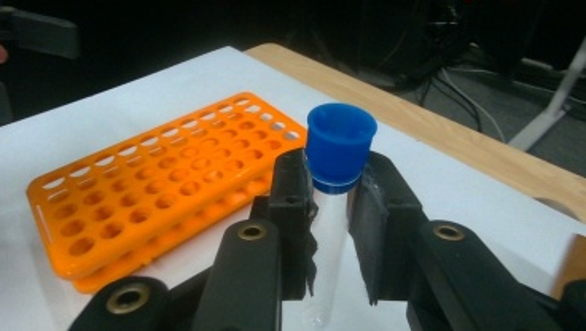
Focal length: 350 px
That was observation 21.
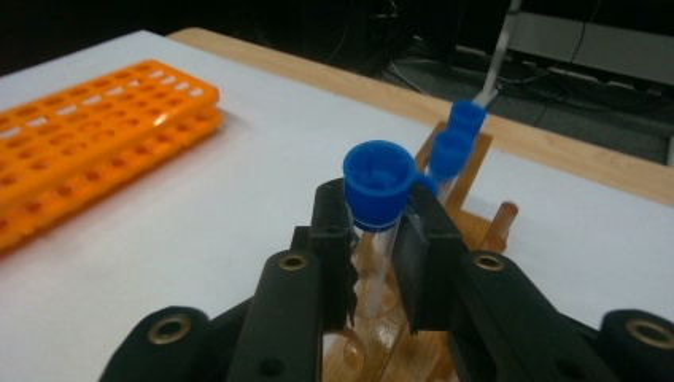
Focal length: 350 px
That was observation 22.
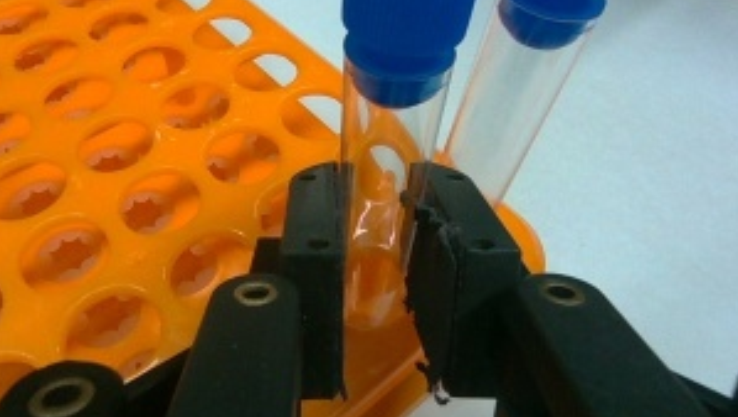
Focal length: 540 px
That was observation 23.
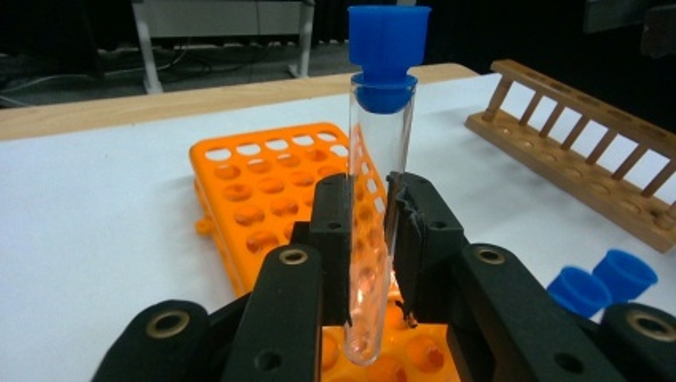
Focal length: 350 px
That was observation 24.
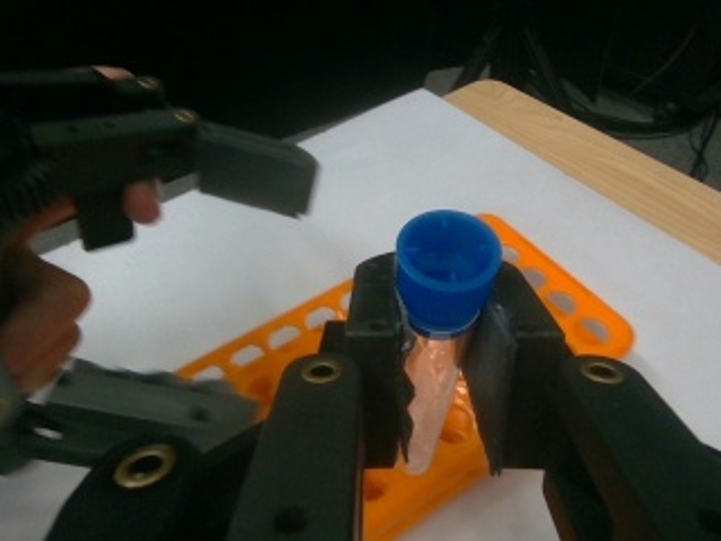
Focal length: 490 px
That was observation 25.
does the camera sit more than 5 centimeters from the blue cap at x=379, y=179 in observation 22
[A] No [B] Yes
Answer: B
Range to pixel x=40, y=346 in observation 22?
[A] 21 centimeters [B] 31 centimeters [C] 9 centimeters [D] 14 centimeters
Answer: A
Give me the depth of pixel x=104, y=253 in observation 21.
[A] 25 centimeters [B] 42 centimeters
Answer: A
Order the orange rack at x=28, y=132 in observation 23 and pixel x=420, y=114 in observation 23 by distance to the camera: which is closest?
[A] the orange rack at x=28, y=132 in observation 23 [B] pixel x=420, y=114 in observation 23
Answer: B
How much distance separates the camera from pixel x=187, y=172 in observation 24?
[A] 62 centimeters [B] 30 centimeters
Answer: B
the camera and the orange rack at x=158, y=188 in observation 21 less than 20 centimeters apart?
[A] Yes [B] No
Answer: B
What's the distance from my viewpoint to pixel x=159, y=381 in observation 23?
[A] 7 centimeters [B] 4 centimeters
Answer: A
